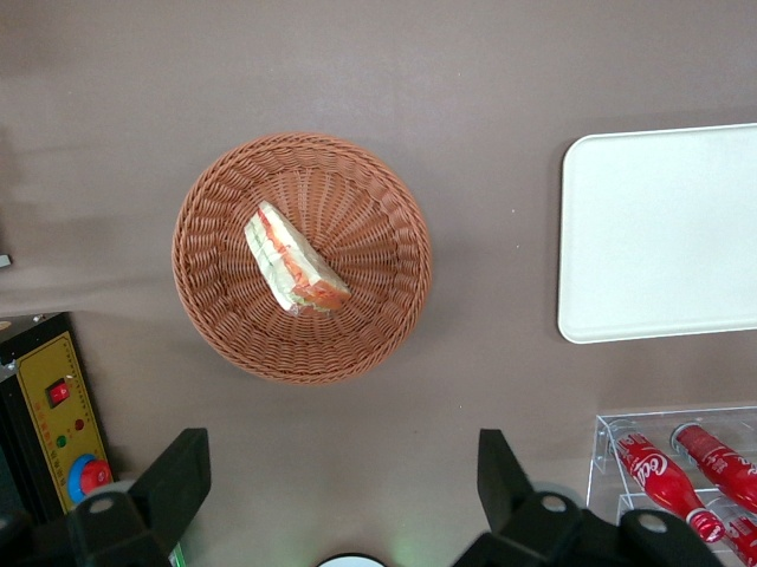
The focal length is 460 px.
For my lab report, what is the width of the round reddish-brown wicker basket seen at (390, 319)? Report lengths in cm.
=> 29.2 centimetres
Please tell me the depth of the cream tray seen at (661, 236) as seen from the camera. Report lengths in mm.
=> 579 millimetres
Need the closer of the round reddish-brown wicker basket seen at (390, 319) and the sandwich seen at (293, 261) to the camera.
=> the sandwich
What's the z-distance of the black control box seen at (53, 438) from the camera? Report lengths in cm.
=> 53.1 centimetres
